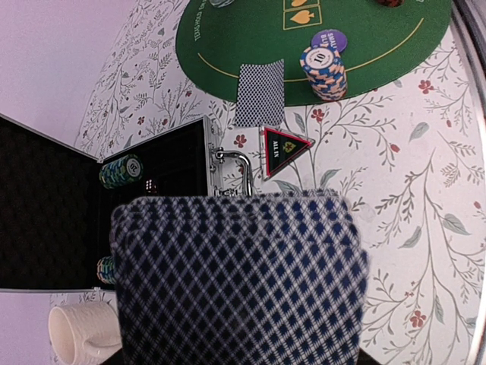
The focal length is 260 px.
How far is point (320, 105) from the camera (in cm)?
27.3
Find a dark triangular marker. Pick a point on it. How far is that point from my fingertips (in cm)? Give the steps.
Where the fingertips would meet: pixel (241, 310), depth ≈ 9.4 cm
Dark triangular marker: pixel (284, 146), depth ≈ 27.6 cm
Forward = object depth − fingertip depth = 27.6 − 9.4 = 18.2 cm
Right of the fingertips ≈ 4.7 cm
Down from the fingertips ≈ -8.7 cm
Straight-line distance = √(forward² + right² + down²) = √(18.2² + 4.7² + (-8.7)²) = 20.7 cm
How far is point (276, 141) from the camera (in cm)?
28.2
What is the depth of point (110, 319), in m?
0.307
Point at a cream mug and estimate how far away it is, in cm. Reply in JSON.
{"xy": [85, 328], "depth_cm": 26.3}
